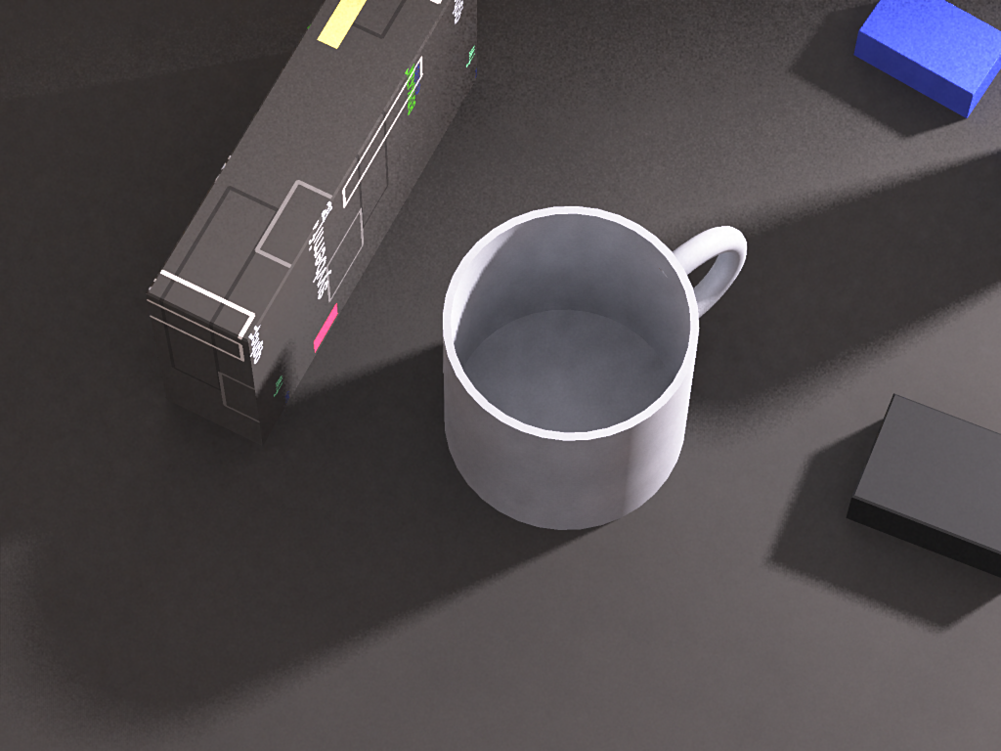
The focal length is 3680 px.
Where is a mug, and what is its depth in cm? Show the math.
Location: (575, 361)
Edge pixels: (514, 518), (616, 214)
Size in the image = √((616 − 514)² + (518 − 214)²) = 321 px
Actual size ≈ 12.5 cm
Depth = focal length × actual size / size in the image = 3680 × 12.5 / 321 = 143.3 cm
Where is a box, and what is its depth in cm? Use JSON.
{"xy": [306, 203], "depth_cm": 132.4}
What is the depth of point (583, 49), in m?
1.461
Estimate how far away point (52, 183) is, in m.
1.436
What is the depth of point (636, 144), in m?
1.444
